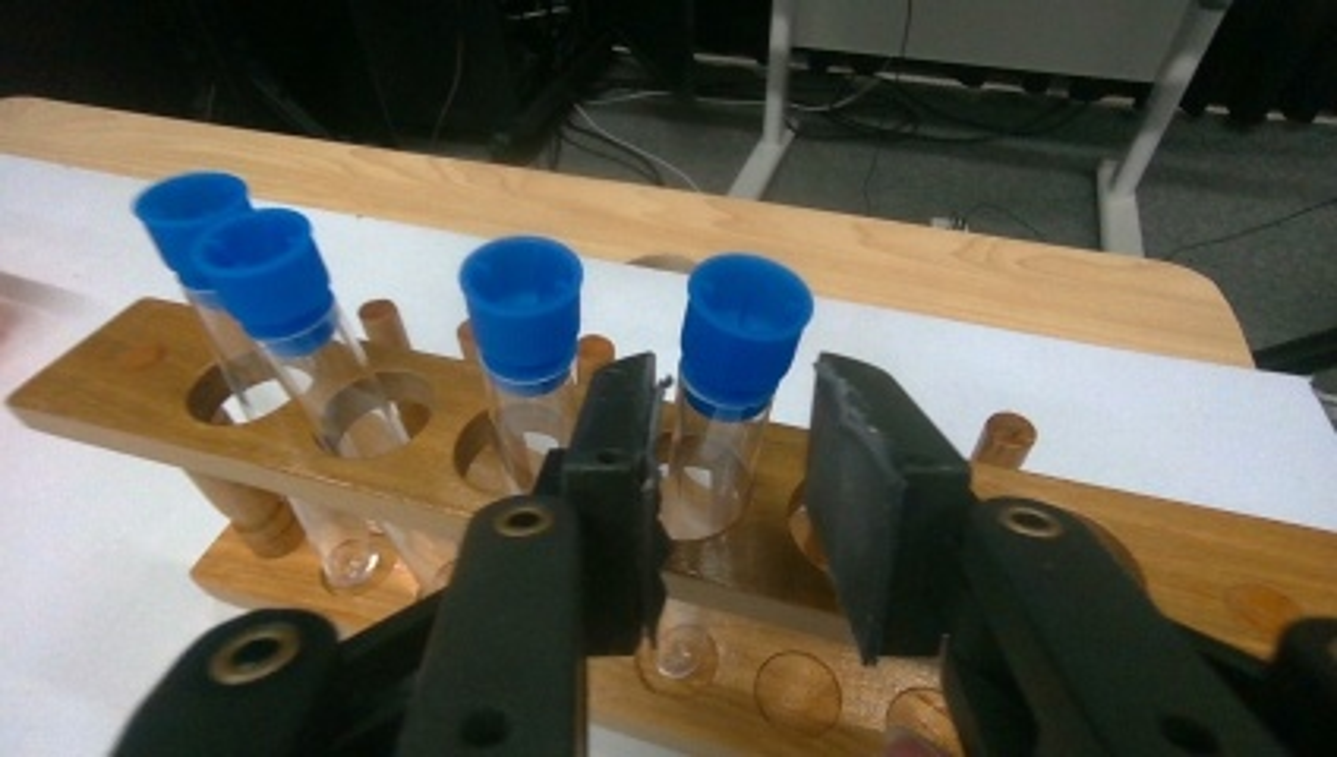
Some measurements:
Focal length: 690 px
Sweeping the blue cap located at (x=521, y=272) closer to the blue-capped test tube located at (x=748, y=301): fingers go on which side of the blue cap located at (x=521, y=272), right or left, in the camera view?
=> left
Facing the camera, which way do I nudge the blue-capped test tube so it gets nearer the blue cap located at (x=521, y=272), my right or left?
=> right
